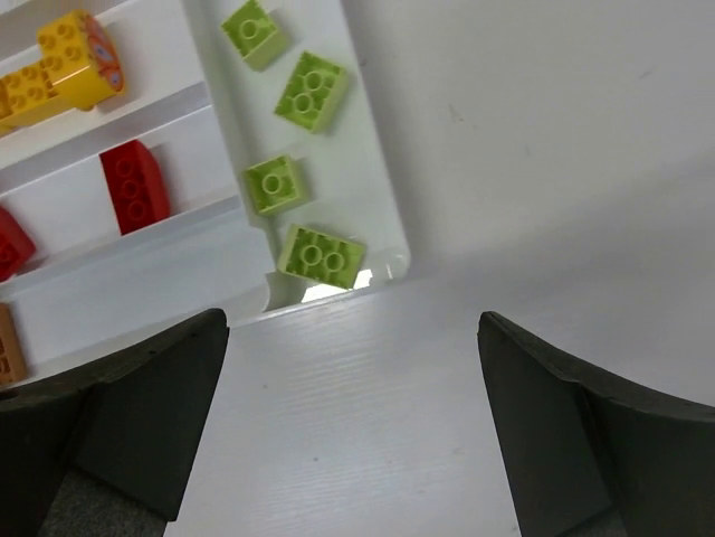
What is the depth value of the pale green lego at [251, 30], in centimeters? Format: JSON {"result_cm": 30.0}
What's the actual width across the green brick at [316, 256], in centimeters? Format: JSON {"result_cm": 3.1}
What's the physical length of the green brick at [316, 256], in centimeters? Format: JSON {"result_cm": 5.2}
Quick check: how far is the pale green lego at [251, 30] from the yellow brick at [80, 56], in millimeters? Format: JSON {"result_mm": 117}
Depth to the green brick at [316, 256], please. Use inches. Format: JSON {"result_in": 11.3}
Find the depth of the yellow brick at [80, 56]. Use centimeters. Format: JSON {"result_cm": 29.5}
